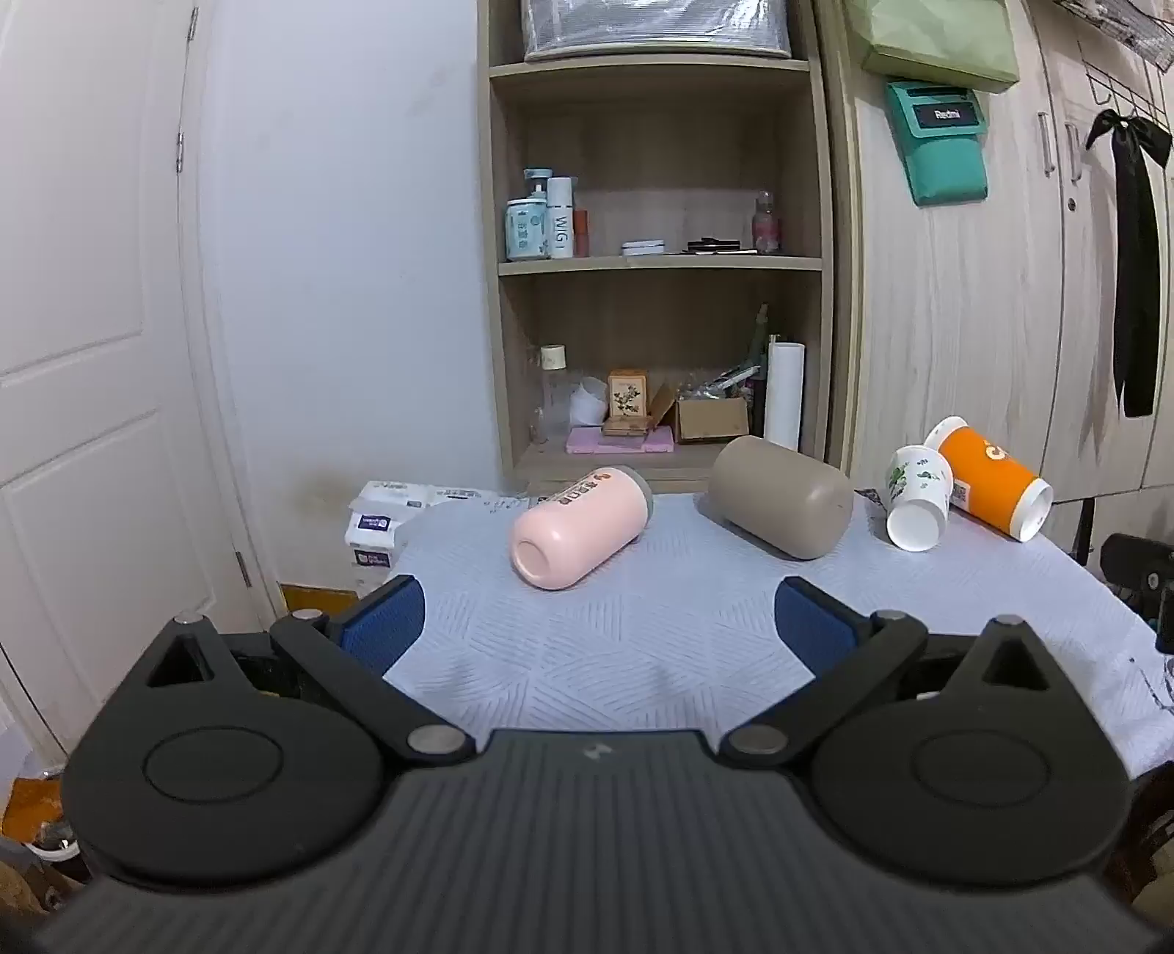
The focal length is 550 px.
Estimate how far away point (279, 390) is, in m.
1.201
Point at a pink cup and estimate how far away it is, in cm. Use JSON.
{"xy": [579, 528], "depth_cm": 37.2}
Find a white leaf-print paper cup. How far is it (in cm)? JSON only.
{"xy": [916, 497], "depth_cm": 38.6}
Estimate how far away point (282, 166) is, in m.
1.012
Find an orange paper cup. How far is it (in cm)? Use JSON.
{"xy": [990, 478], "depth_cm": 41.1}
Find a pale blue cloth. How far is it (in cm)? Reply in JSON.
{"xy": [624, 630], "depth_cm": 33.7}
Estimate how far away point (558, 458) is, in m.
0.893
